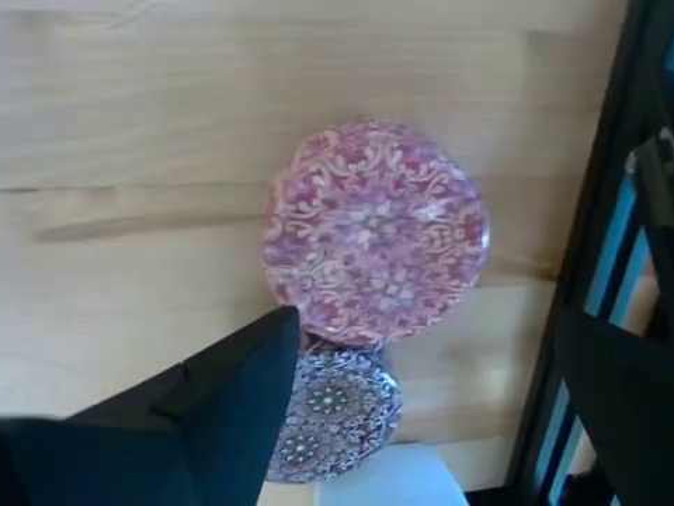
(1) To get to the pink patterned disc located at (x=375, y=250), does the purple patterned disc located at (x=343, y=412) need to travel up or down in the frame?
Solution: Up
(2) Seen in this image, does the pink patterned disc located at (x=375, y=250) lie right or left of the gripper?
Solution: Left
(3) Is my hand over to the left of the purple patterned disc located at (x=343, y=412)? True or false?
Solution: False
